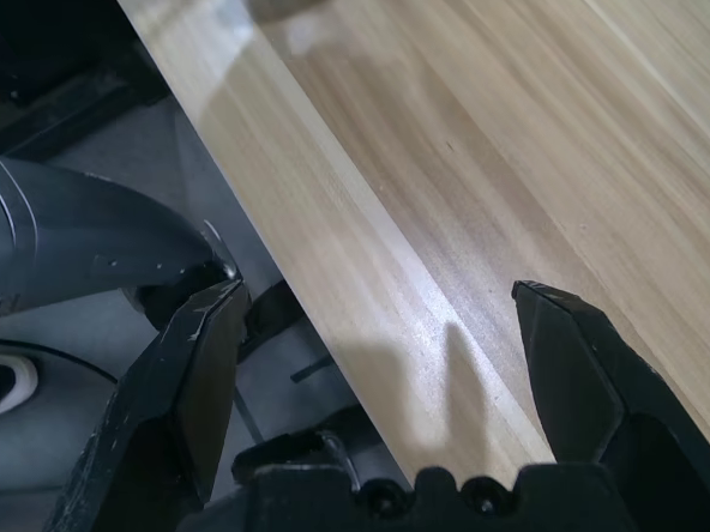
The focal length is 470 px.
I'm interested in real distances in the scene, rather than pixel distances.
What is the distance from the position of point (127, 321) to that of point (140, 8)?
0.69 meters

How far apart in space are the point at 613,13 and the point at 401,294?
16.3 cm

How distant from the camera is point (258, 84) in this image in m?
0.22

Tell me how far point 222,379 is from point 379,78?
6.52 inches

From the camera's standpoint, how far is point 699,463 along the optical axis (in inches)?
2.72

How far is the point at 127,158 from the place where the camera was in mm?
870

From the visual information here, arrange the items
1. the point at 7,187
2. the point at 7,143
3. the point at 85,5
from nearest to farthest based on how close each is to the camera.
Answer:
the point at 7,187 < the point at 85,5 < the point at 7,143

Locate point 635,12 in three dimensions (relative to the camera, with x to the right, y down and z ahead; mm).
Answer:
(128, -116, 220)

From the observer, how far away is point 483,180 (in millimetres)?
205

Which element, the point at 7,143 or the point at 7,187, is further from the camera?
the point at 7,143

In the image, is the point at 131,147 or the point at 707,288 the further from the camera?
the point at 131,147

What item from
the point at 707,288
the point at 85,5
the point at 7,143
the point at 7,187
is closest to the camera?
the point at 707,288

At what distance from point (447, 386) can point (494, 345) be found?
0.081 feet

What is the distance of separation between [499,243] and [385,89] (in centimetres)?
8.8

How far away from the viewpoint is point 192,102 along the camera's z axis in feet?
0.73

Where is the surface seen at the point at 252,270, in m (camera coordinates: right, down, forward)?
(-0.172, 0.007, 0.801)

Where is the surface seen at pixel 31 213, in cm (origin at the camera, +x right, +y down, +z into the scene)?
(-19.8, -3.2, 28.6)

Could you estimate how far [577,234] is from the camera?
19.7 cm

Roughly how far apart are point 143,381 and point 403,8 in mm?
214

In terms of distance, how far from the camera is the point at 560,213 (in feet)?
0.66

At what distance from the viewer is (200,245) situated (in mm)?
440

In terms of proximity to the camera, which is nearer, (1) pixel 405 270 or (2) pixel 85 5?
(1) pixel 405 270

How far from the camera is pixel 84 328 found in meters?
0.83
